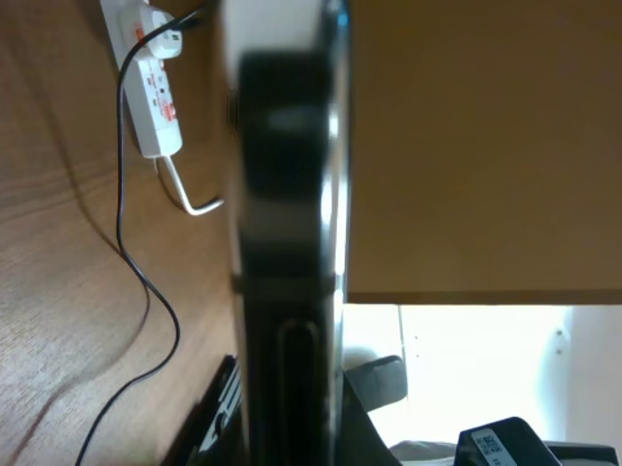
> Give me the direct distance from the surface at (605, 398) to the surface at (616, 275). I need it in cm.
approx. 239.1 cm
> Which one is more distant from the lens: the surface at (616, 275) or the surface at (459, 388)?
the surface at (459, 388)
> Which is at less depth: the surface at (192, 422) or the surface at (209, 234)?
the surface at (192, 422)
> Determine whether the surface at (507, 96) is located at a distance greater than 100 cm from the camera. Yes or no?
no
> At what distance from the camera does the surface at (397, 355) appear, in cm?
approx. 267.9 cm
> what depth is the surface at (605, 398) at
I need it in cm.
approx. 261.0 cm
